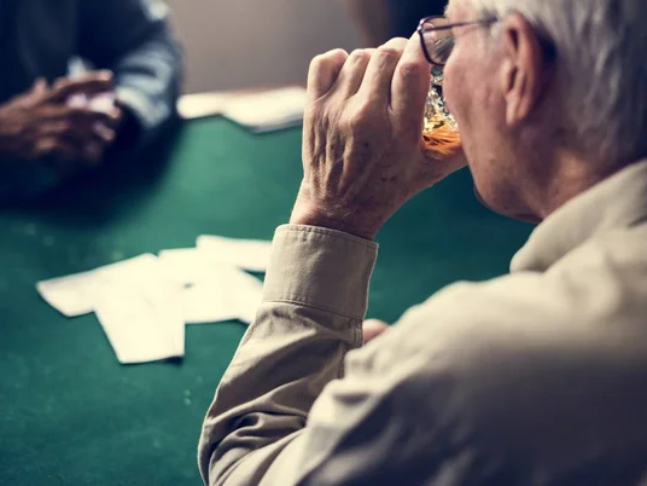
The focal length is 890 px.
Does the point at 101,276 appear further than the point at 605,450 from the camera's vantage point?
Yes

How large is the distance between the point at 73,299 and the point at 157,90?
918 mm

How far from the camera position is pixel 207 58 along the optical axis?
3713 millimetres

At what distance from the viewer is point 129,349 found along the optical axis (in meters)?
1.30

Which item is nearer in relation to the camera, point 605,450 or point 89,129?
point 605,450

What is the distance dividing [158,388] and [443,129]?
0.52 metres

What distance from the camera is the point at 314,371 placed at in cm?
93

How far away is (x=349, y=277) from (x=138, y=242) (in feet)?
2.49

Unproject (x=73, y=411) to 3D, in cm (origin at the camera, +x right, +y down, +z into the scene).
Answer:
(-33, 22, 117)

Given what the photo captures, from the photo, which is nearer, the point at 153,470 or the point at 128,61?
the point at 153,470

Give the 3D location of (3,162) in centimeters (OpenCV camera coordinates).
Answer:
(-69, -17, 194)

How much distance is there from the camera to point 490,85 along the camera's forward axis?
0.81 metres

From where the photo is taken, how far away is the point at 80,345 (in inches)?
52.0

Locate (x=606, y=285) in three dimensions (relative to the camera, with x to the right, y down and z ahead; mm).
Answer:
(211, 32, 663)

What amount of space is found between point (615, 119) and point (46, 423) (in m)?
0.80

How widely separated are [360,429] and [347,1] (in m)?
2.90

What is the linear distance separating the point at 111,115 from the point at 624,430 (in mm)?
1618

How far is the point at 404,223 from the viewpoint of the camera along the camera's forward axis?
1.70 meters

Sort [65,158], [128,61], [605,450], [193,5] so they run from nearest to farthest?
[605,450], [65,158], [128,61], [193,5]

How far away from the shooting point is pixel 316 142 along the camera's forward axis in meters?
1.05

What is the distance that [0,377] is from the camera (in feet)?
4.08

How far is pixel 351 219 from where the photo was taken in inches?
40.1

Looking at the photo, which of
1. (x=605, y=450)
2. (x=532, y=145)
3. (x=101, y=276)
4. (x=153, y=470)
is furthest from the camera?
(x=101, y=276)
